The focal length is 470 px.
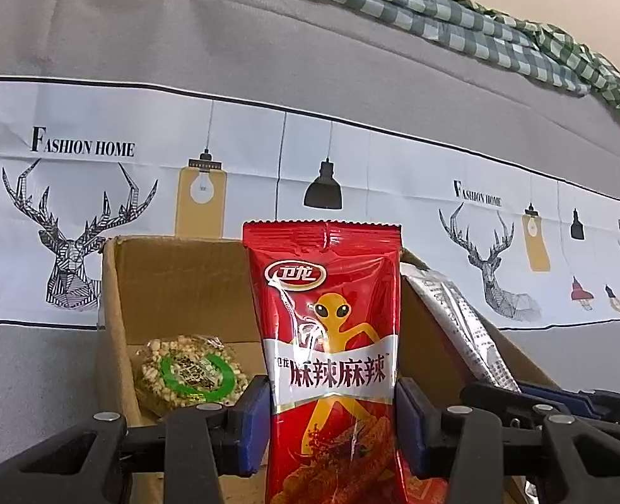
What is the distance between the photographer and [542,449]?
0.268 feet

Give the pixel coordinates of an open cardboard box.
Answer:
[123, 308]

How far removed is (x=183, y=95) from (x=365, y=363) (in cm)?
47.6

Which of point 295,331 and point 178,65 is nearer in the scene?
point 295,331

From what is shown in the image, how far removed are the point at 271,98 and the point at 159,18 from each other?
0.18 m

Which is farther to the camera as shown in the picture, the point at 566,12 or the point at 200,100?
the point at 566,12

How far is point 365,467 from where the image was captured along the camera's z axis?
13.8 centimetres

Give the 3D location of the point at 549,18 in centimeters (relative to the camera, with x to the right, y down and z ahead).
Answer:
(58.2, -59.0, 95.3)

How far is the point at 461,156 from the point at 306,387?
686 millimetres

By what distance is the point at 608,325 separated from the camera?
0.78m

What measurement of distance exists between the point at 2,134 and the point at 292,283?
1.554ft

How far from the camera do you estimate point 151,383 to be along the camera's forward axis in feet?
1.01

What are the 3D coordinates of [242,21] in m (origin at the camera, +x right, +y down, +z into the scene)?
(-0.089, -0.293, 0.545)

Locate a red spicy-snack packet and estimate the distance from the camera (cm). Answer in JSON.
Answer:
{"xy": [331, 333], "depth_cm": 15.9}

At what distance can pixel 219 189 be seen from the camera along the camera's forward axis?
575 mm

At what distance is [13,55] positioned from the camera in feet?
1.40

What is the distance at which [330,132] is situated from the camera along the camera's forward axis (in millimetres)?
635

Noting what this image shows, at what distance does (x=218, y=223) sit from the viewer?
578mm

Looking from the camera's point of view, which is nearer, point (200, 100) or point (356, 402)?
point (356, 402)
